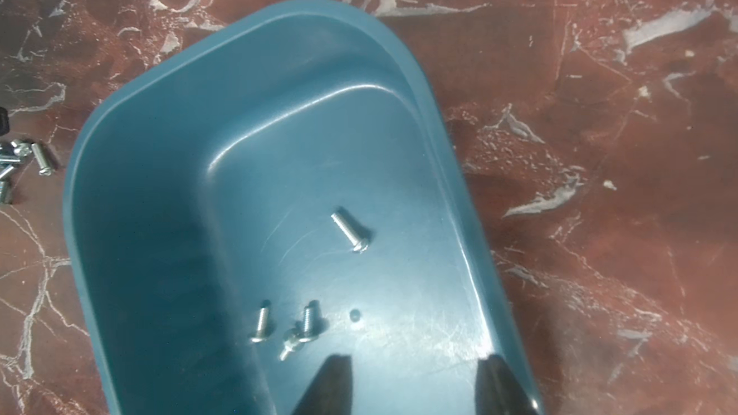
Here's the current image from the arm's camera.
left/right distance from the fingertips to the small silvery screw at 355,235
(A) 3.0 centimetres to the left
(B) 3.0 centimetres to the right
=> A
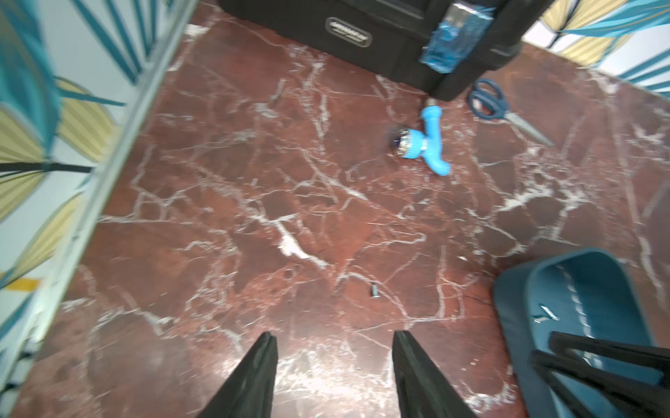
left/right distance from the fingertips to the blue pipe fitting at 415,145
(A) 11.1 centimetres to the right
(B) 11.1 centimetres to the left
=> A
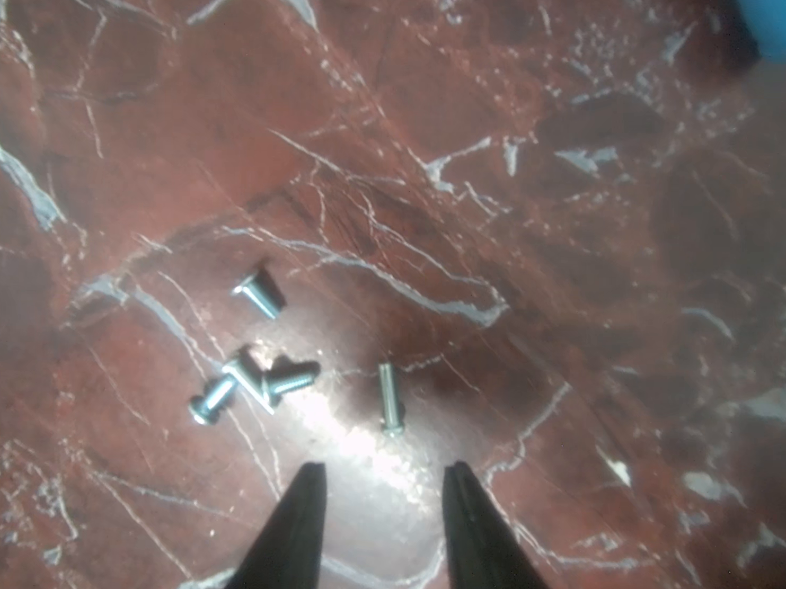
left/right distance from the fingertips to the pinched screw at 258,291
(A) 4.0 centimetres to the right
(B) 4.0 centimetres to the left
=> B
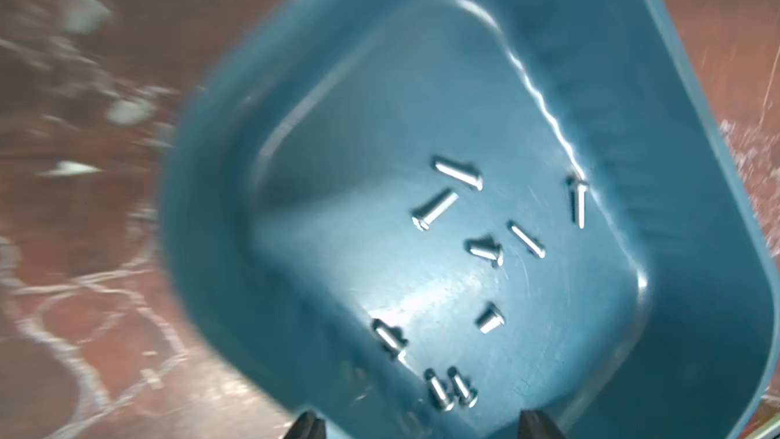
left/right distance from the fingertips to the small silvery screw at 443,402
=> 1.1 centimetres to the right
